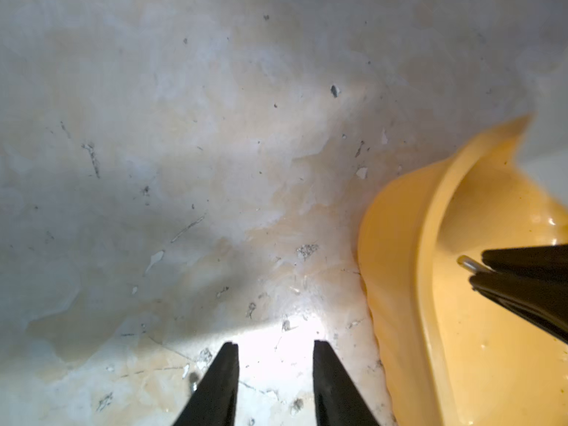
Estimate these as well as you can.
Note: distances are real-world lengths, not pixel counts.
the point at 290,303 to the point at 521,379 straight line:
16.3 centimeters.
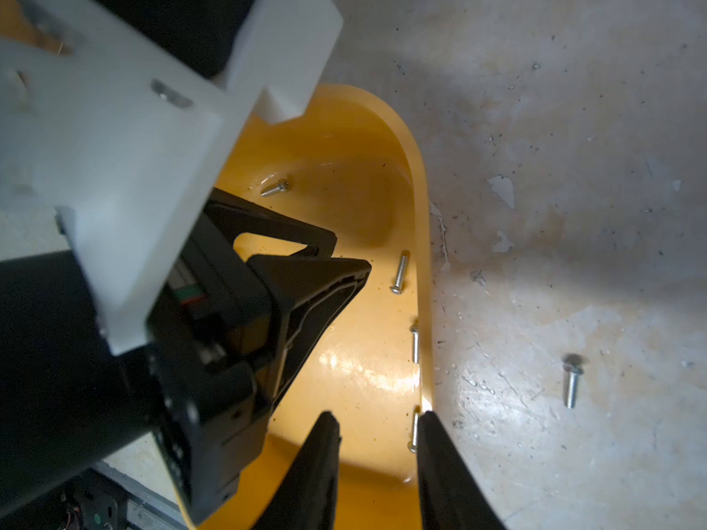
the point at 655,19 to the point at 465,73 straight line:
8.6 centimeters.
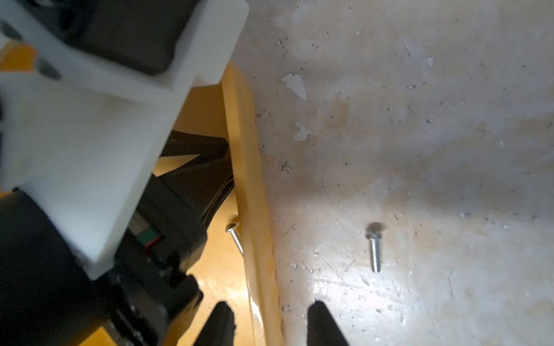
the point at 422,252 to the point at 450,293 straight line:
2.5 centimeters.
